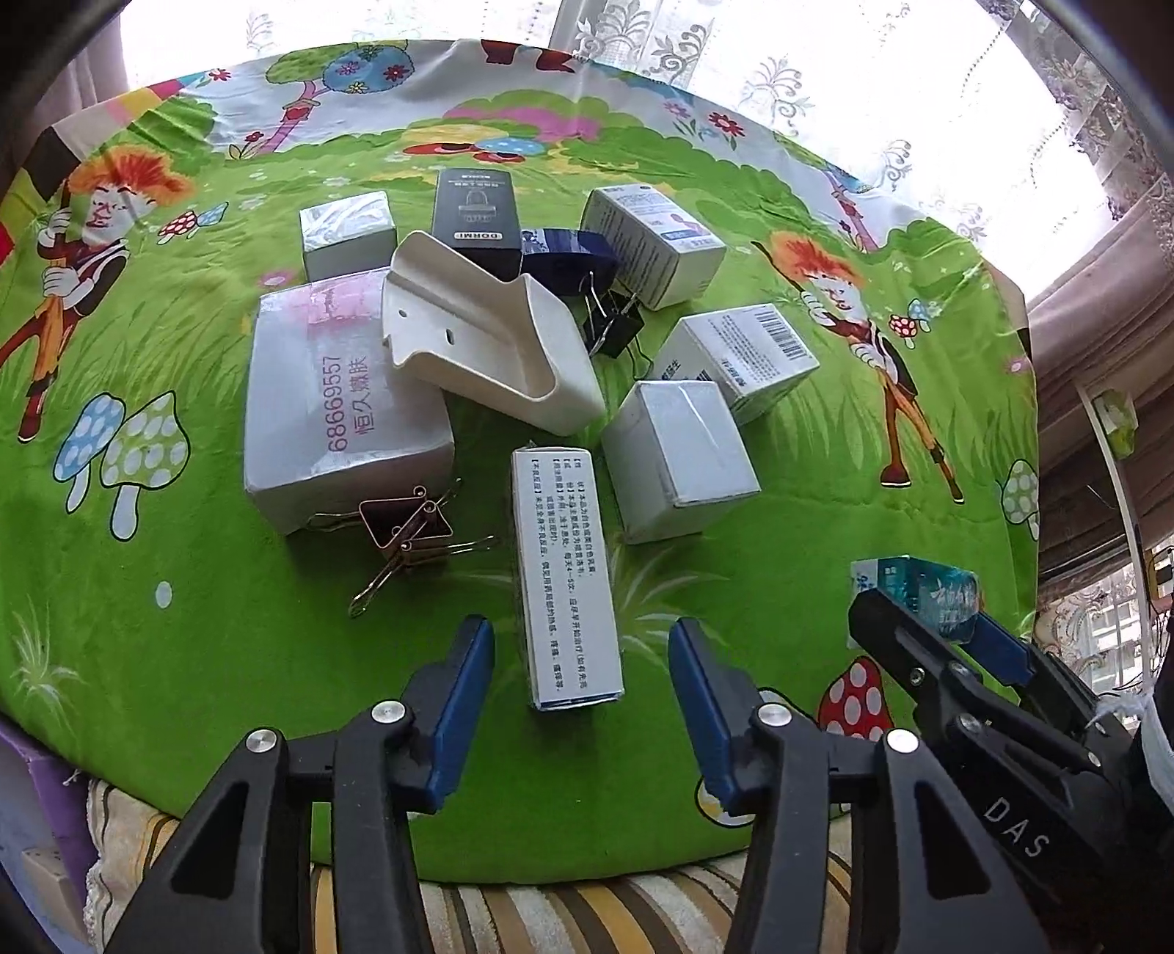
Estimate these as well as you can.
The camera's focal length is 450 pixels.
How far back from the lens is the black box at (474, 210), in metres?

0.165 metres.

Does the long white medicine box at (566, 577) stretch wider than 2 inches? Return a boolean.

False

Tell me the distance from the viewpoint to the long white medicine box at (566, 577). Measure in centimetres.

11.8 centimetres.

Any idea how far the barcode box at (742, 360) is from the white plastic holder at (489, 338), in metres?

0.096 metres.

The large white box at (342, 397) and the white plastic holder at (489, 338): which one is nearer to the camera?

The large white box.

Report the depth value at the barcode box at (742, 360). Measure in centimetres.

15.9 centimetres.

